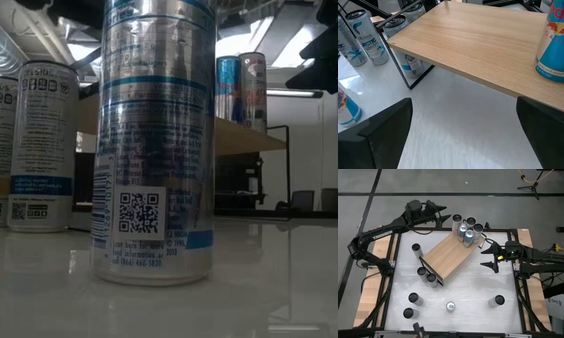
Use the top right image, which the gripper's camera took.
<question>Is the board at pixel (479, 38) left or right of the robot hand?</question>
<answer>right</answer>
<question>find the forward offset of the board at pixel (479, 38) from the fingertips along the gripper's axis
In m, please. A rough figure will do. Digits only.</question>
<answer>0.18</answer>
